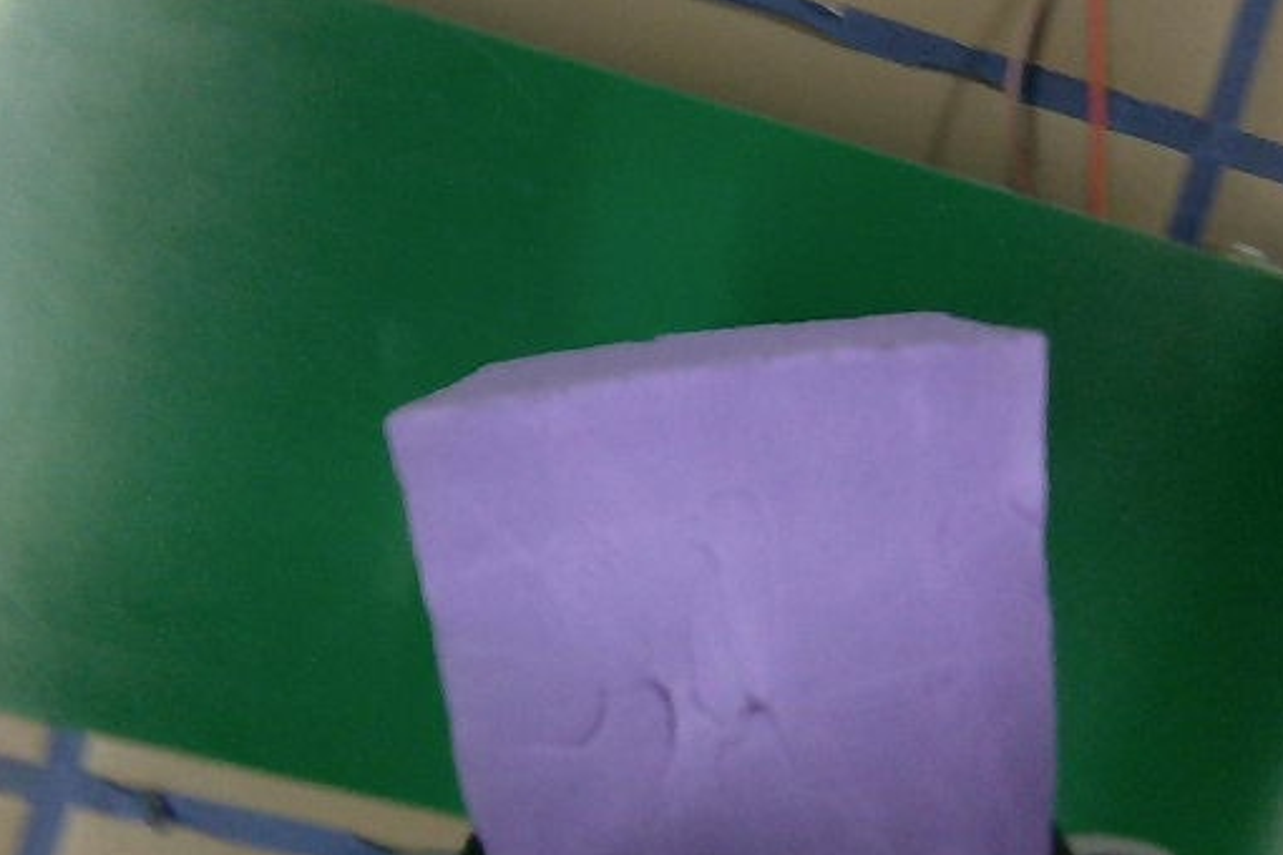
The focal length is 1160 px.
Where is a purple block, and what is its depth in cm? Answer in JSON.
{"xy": [735, 562], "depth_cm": 11.6}
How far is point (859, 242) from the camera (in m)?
0.235
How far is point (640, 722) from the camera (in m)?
0.117
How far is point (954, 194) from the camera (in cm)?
23.4
